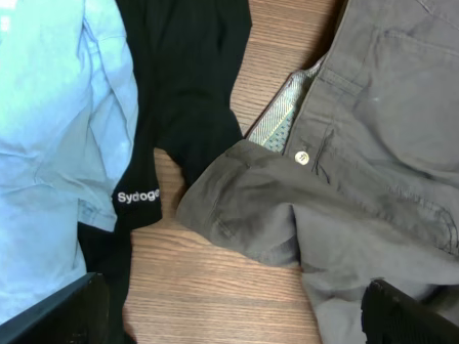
(1) need to line up on the blue shirt seen at (24,86), how much each way
[A] right by 0.195 meters; up by 0.011 meters [B] left by 0.195 meters; up by 0.011 meters
Solution: B
(2) how far is the pale button seen at (301,156) off the gripper centerline, left or right?
[A] right by 0.071 meters [B] left by 0.071 meters
Solution: A
(3) Estimate the distance from the camera to the pale button seen at (301,156).
[A] 0.127 meters [B] 0.636 meters [C] 0.372 meters [D] 0.218 meters
Solution: C
(4) What is the projected distance from the fingertips to the blue shirt seen at (24,86) along the approach direction?
[A] 0.233 meters [B] 0.106 meters
Solution: A
